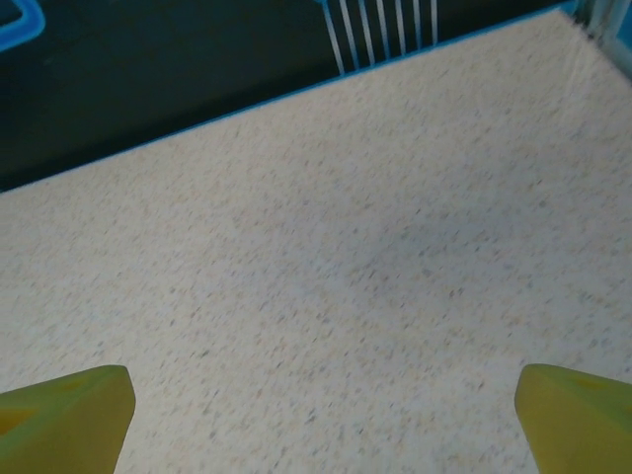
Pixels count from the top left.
Prompt: the point at (x=503, y=217) vs the point at (x=103, y=88), which is further away
Answer in JSON.
Response: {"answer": "point at (x=103, y=88)"}

Prompt: Is the point at (x=78, y=406) set back farther from the camera than the point at (x=155, y=442)? Answer in JSON.
Response: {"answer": false}

Prompt: Of the two, the point at (x=112, y=38) and the point at (x=378, y=448), which one is farther back? Answer in JSON.
Response: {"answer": "point at (x=112, y=38)"}

Prompt: How far away does the point at (x=89, y=301) sit from the point where this was shot in m? Answer in JSON.
Response: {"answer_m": 0.372}

Prompt: How far is the point at (x=503, y=217) to the point at (x=155, y=442) in m? Answer in JSON.
Response: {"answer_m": 0.312}

